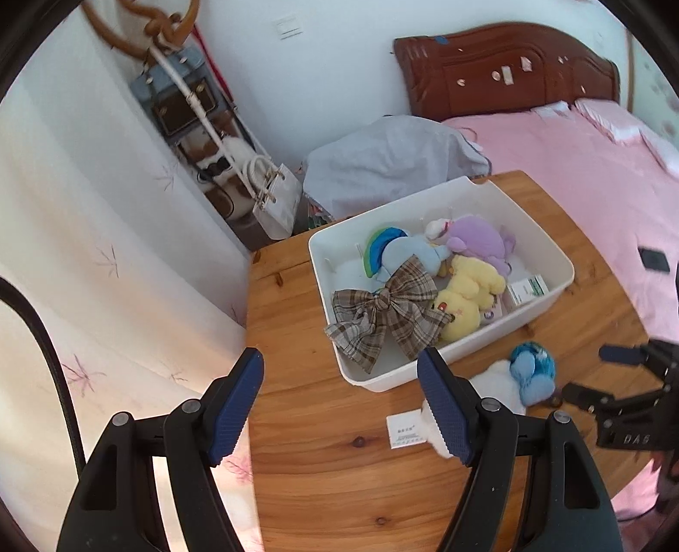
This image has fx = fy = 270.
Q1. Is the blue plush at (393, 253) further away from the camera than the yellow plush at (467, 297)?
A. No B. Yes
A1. B

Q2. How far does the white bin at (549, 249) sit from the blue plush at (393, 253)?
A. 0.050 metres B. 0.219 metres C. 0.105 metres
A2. B

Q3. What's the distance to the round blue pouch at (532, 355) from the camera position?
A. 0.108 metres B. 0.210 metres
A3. B

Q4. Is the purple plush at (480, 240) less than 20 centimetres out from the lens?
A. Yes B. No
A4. B

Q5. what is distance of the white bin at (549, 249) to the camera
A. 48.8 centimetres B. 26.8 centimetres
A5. B

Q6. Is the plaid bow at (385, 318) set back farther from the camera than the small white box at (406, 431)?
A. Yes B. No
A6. A

